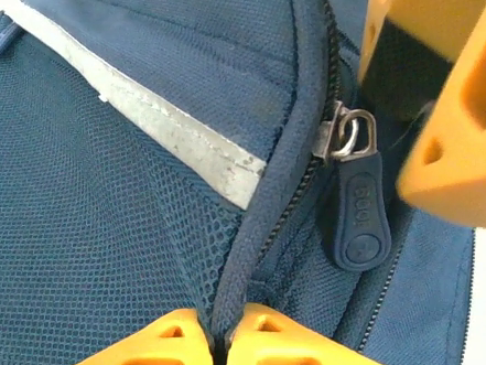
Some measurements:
gap fingertips the bag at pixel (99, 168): 2.8 inches
